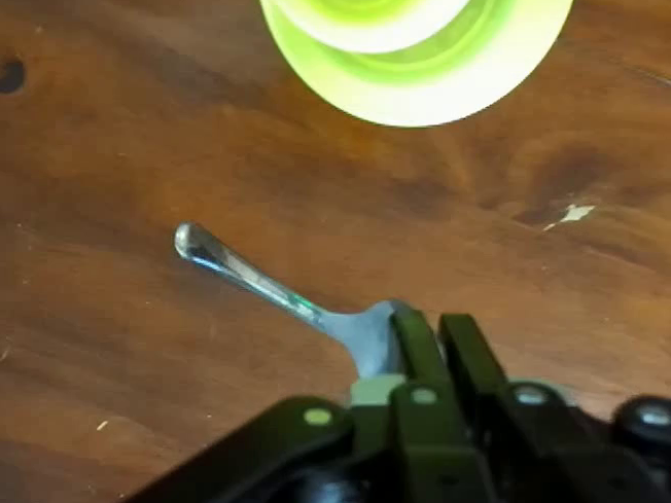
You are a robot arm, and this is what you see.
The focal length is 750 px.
Input: Depth of pixel 416,398 from the viewer? Tell me briefly.
Output: The camera is 12.6 cm from pixel 416,398.
Input: Which is closer: pixel 369,275, pixel 459,355? Tell me briefly.
Output: That's pixel 459,355.
Input: Measure the straight-line distance from pixel 369,275 to pixel 416,398. Tell me briefly.
Output: The distance is about 24.1 cm.
Input: At what distance from the camera does pixel 125,16 appear? Tell me briefly.
Output: It's about 33.1 cm away.
